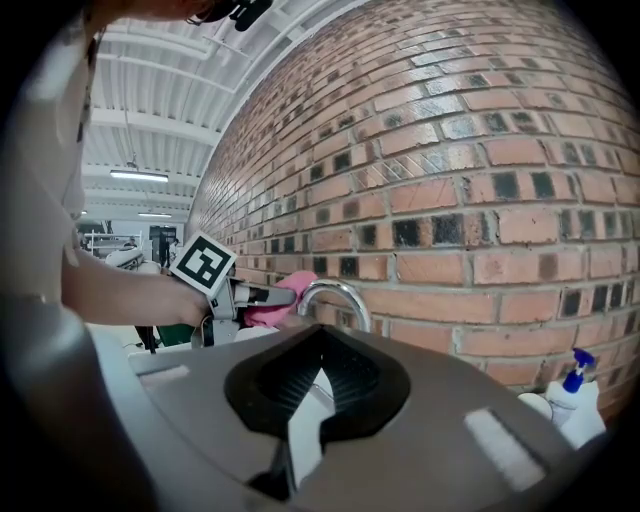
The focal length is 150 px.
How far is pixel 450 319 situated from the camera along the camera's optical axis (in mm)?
189

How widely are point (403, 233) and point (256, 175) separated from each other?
2.084ft

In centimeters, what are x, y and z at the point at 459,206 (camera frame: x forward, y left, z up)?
(18.1, -21.4, 7.2)

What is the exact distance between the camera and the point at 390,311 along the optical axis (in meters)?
0.256

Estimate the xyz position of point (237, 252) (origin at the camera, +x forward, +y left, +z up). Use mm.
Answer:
(724, 436, 3)

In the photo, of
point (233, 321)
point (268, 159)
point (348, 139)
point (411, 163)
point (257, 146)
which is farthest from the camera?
point (257, 146)

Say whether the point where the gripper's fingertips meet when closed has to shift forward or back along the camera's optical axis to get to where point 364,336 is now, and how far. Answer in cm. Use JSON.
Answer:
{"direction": "back", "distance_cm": 2.0}

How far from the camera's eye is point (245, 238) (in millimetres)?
652

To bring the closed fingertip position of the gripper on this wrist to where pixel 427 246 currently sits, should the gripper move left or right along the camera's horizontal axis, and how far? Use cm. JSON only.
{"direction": "right", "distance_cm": 17.9}

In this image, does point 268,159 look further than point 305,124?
Yes

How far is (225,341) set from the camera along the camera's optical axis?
6.71 inches

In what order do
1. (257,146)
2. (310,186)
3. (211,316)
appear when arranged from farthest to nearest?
1. (257,146)
2. (310,186)
3. (211,316)

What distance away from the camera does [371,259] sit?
28.2cm

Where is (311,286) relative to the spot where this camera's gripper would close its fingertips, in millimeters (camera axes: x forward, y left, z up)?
(154, 11, -6)

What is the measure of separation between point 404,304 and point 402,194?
0.195 metres

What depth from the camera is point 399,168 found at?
0.240 meters

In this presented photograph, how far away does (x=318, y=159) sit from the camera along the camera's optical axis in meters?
0.364

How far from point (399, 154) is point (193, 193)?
520.6 cm

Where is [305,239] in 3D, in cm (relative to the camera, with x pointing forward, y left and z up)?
(39.6, 4.3, 3.6)

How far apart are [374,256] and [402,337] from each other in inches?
6.39

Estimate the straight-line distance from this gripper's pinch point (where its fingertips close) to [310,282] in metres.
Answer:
0.165

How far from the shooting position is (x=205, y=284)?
0.501 ft

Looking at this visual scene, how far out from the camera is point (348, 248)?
12.34 inches

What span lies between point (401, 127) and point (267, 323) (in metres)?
0.432

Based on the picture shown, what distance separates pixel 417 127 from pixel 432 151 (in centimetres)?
6.3

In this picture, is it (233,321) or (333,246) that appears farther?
(333,246)

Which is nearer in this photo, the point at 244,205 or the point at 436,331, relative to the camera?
the point at 436,331
